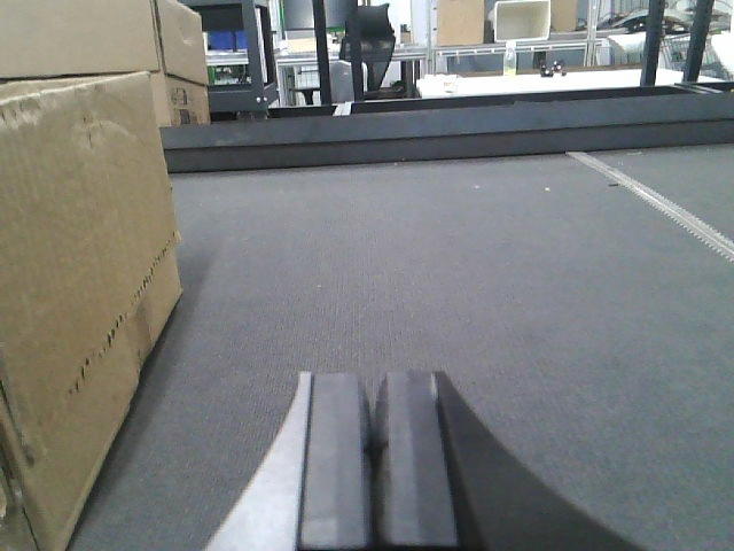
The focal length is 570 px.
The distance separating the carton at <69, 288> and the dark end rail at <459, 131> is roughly 75 cm.
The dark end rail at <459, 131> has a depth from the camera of 94 cm.
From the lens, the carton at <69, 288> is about 29 cm away.
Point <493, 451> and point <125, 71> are 98 cm apart.
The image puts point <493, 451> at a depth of 9 cm.
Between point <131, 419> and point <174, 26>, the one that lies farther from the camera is point <174, 26>.
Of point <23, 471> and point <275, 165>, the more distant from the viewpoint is point <275, 165>.
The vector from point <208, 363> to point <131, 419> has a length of 7 cm.
